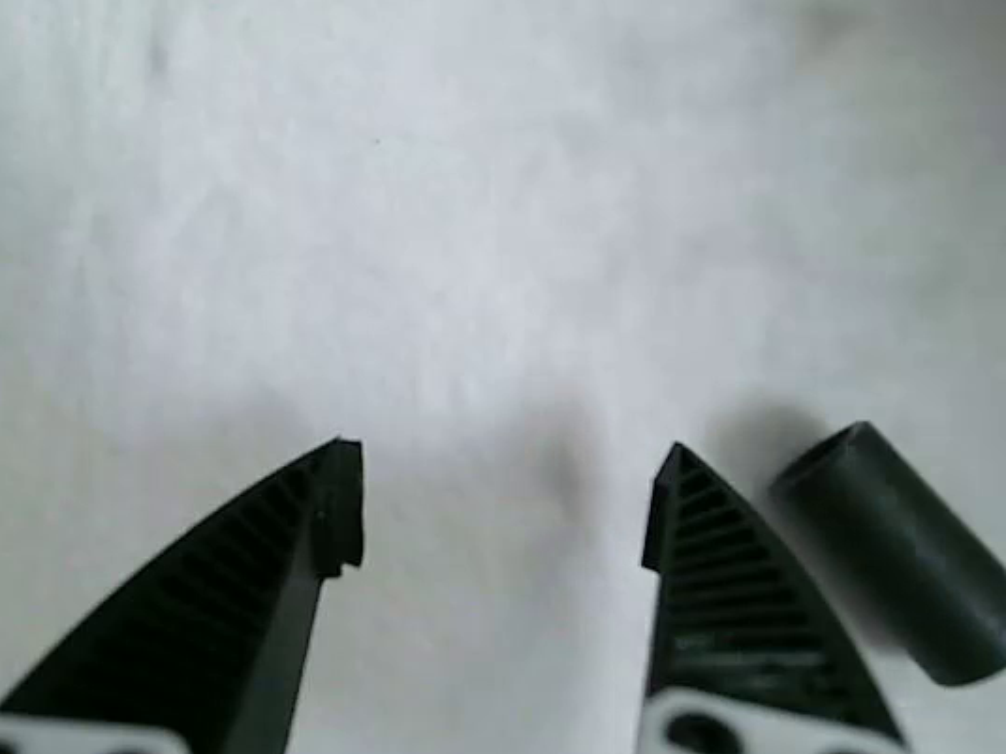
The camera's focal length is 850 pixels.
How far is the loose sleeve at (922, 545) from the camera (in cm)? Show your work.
Physical span ≈ 1.8 cm
Edges: (865, 595), (955, 517)
Span in pixels = sqrt((955 - 865)^2 + (595 - 517)^2) = 119 px
Depth = focal length * physical span / span in pixels = 850 * 1.8 / 119 = 12.9 cm
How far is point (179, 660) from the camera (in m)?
0.088
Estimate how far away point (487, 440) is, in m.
0.143
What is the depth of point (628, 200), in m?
0.149
